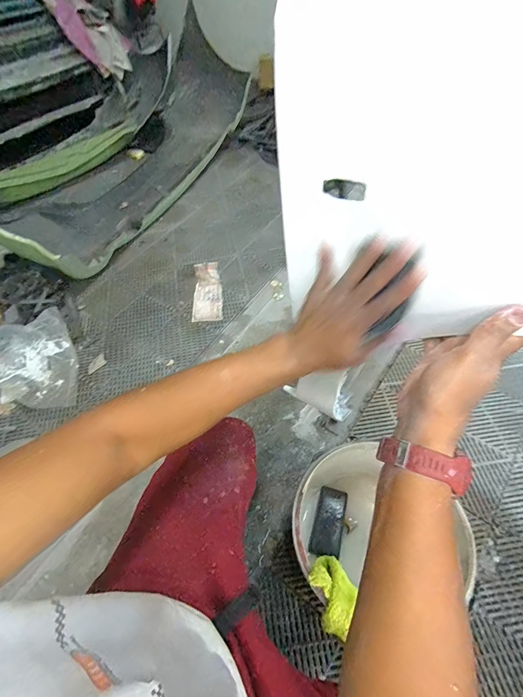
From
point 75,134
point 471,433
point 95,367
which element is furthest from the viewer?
point 75,134

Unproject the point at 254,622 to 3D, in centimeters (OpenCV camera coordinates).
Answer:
(-1.1, 40.3, 48.4)

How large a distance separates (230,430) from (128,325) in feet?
2.58

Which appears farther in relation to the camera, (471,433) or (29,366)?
(29,366)

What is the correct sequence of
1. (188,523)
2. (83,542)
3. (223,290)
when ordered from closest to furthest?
(188,523)
(83,542)
(223,290)

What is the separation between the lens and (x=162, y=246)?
4.845 ft

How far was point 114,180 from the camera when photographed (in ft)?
5.63

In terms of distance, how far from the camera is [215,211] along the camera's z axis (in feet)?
5.34

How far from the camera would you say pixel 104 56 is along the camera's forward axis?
5.997 feet

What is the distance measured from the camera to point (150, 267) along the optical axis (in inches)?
56.02

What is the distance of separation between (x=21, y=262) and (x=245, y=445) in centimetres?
135.4

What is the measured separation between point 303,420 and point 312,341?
2.172 feet

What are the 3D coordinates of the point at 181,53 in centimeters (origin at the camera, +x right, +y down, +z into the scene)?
(-45.2, -165.7, 184.7)

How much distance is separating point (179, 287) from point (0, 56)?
1533mm

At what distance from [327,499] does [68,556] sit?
65.7 centimetres

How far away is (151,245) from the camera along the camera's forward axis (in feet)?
4.85

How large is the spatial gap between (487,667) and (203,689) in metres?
0.71

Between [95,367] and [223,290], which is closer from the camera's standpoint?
[95,367]

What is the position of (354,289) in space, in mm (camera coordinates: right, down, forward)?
(101, -65, 359)

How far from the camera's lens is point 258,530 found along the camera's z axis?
849 mm

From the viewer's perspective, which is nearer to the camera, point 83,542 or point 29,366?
point 83,542

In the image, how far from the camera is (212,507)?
55.4cm

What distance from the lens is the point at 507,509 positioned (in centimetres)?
84.0
